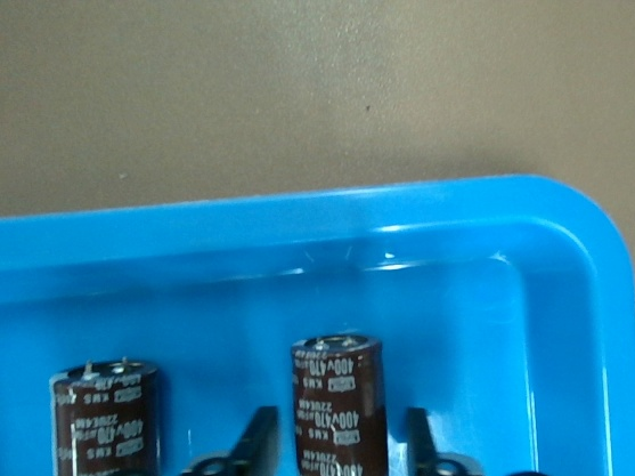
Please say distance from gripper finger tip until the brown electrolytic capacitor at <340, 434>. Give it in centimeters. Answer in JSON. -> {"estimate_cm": 3.8}
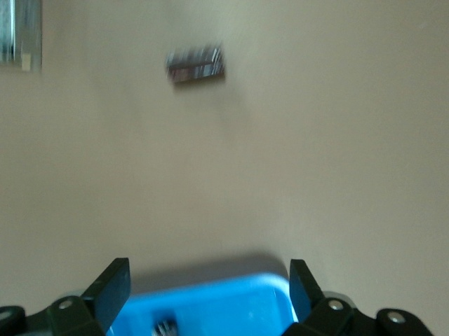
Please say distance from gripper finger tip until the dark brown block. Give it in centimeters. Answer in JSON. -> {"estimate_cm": 21.2}
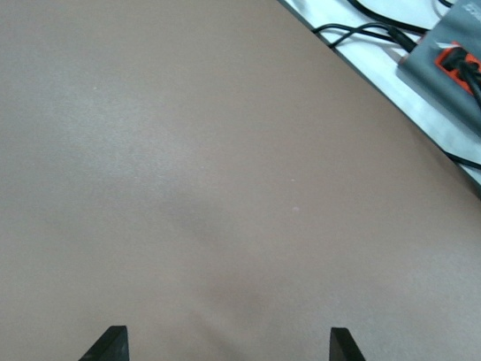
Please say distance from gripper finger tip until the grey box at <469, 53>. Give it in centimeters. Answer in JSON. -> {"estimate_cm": 25.6}
